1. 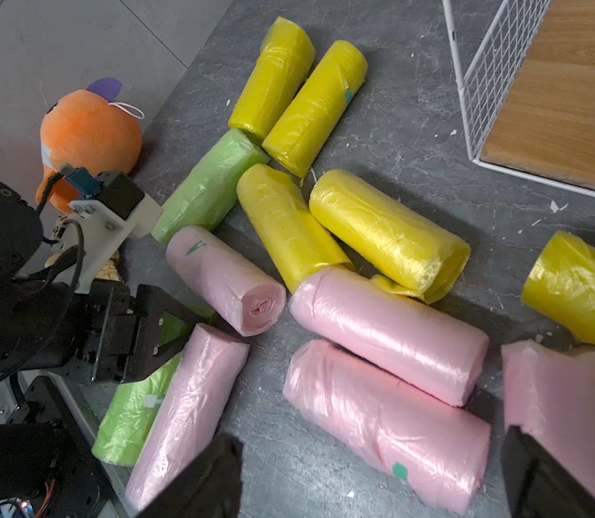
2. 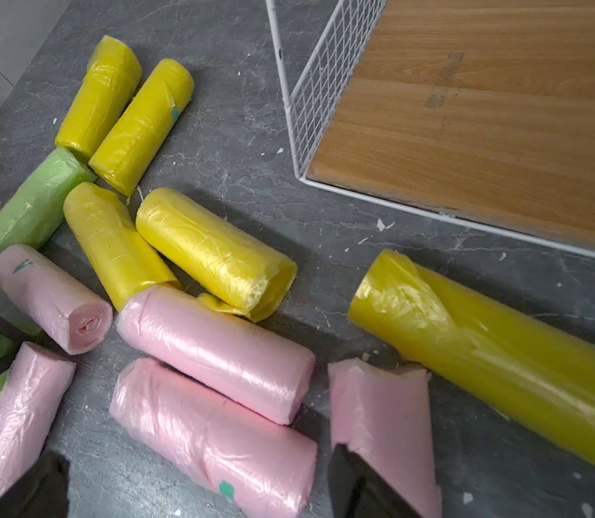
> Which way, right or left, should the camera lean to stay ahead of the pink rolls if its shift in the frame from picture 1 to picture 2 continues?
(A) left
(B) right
A
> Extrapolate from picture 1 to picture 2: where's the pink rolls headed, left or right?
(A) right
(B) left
B
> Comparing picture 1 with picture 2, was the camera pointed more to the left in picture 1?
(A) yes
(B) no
A
